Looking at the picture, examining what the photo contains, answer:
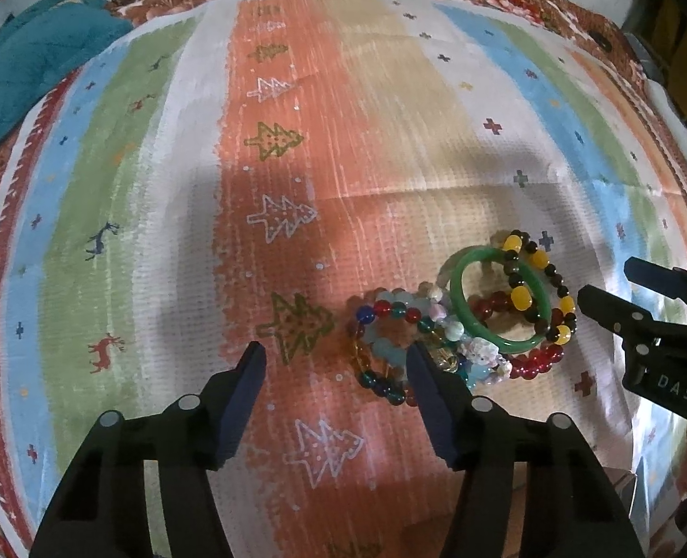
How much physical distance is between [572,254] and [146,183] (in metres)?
0.335

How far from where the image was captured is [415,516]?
125 mm

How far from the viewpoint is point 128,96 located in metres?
0.205

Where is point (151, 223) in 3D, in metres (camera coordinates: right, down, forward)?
(-0.130, -0.037, 0.164)

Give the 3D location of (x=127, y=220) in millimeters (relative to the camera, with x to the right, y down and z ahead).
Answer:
(-154, -42, 164)

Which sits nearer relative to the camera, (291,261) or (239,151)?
(291,261)

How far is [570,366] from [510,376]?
0.193 ft

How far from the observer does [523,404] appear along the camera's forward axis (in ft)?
0.485

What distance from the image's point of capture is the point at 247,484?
0.122 meters

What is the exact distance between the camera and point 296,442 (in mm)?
132

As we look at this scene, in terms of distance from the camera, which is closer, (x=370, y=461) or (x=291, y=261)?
(x=370, y=461)

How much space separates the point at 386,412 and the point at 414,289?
0.071 m

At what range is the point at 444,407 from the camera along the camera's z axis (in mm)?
75

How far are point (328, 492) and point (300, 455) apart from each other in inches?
1.07

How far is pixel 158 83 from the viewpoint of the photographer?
0.684 feet

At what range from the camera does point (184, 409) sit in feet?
0.222

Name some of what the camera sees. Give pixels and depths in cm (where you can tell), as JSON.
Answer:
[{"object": "multicoloured bead bracelet", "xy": [369, 314]}, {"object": "dark red bead bracelet", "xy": [537, 361]}, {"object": "green bangle", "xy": [462, 309]}, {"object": "teal cloth", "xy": [38, 59]}, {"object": "striped cloth", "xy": [378, 152], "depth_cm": 19.3}]

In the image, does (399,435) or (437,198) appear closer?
(399,435)
